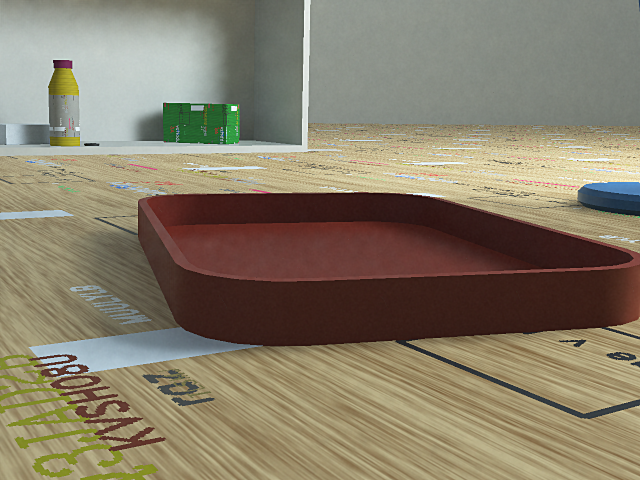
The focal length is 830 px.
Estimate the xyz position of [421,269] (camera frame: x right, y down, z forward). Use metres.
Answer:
(0.054, 0.016, 0.442)

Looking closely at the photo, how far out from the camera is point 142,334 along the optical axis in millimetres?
318

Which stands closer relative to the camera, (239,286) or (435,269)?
(239,286)

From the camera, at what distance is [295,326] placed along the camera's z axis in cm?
30.6

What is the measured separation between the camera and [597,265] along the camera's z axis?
1.329ft

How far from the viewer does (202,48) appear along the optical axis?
64.49 inches

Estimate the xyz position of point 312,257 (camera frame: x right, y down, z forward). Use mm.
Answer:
(-4, 10, 469)

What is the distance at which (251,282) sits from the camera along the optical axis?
30.3 cm

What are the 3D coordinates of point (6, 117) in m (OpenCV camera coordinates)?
(-0.552, -0.216, 1.462)

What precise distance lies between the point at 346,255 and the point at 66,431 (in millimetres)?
272

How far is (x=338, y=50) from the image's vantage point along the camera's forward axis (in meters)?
4.125

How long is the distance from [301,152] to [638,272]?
122.9 centimetres

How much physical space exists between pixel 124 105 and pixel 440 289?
1348 millimetres

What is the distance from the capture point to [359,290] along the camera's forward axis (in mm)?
310

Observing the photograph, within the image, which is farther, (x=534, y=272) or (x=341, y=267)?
(x=341, y=267)

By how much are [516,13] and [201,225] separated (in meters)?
4.494

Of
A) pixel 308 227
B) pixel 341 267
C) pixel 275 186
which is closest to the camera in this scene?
pixel 341 267

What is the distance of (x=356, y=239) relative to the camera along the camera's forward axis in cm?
53.6

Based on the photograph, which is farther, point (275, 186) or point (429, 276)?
point (275, 186)

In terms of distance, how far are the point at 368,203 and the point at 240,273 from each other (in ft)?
0.710

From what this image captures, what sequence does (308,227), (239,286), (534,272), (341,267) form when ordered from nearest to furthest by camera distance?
1. (239,286)
2. (534,272)
3. (341,267)
4. (308,227)

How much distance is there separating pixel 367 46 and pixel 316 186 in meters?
3.437

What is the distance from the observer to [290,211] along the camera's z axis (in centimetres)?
60.3
